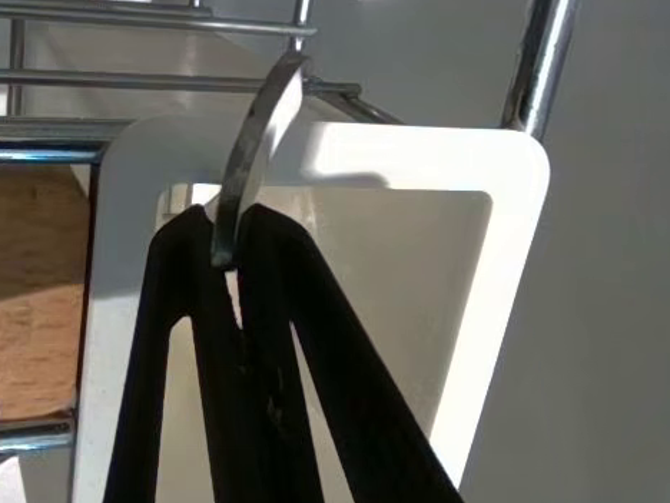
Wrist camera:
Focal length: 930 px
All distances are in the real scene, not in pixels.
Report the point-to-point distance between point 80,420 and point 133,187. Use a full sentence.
The vector from point 80,420 to point 133,187 has a length of 4.4 cm.
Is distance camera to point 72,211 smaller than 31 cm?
Yep.
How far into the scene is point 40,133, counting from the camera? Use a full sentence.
Point 40,133 appears at a camera distance of 14.2 cm.
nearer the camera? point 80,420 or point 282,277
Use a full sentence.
Of point 80,420 and point 282,277, the shallower in depth is point 282,277.
